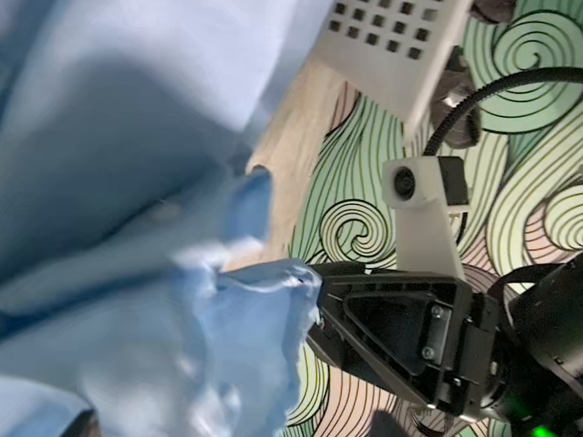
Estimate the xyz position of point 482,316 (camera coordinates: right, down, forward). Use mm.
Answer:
(100, 48, 258)

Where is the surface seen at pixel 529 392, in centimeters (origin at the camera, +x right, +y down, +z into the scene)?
(14.8, 10.1, 31.2)

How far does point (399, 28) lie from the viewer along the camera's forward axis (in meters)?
0.263

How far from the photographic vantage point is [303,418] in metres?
0.841

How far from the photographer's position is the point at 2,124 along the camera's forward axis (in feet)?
0.282

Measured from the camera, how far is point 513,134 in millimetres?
591

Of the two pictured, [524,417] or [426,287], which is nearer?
[426,287]

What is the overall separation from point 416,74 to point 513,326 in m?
0.165

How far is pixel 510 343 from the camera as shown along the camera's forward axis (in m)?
0.306

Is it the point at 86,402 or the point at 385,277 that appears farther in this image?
the point at 385,277

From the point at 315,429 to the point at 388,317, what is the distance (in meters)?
0.668

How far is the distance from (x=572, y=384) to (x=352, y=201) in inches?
15.97

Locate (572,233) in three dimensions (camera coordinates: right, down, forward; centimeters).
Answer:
(34.5, 1.3, 60.4)

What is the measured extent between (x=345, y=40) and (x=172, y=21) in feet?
0.672

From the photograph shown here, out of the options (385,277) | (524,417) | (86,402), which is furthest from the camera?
(524,417)

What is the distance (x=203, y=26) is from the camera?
0.103 meters

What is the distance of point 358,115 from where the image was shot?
636 mm

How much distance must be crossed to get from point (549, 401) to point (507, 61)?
1.290ft

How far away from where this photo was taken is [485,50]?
0.565 meters

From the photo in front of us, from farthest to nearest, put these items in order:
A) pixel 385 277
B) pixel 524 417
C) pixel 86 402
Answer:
pixel 524 417 > pixel 385 277 > pixel 86 402

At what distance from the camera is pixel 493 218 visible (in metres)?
0.631

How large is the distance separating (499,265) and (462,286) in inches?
17.24
